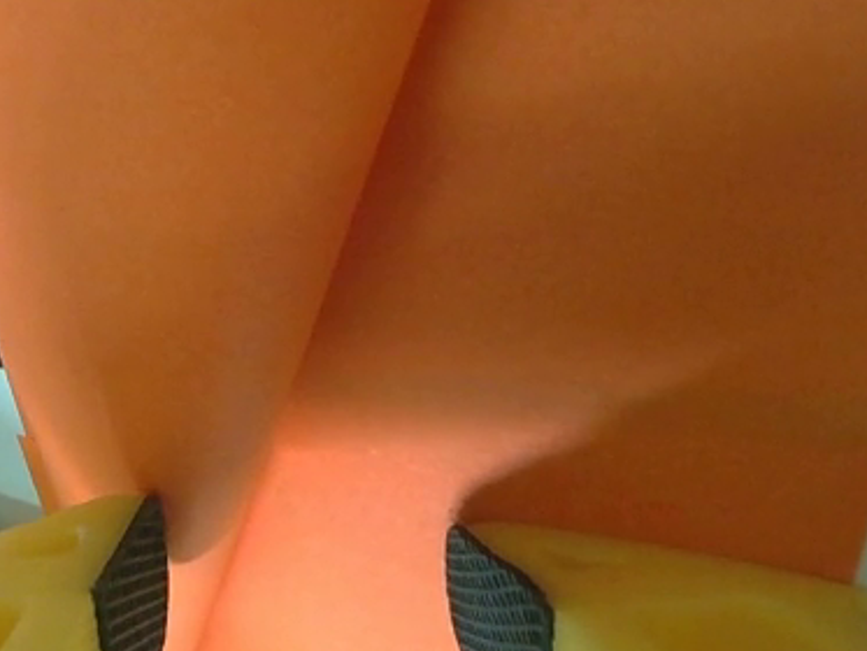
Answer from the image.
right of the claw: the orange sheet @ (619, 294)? yes
